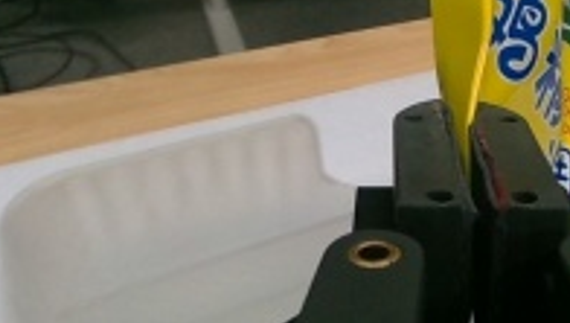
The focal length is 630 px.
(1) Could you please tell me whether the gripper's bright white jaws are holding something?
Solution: The gripper's jaws are actually black, and they are holding something yellow.
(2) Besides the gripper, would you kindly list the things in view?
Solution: Yellow printed packet, translucent plastic container, white surface, wooden edge, dark cables
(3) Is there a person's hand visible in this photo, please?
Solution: No, there is no person's hand in view.
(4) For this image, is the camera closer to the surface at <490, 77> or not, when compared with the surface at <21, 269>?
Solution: Yes.
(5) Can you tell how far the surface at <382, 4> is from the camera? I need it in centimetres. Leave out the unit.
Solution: 169
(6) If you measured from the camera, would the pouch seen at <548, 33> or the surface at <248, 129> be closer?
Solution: pouch seen at <548, 33>
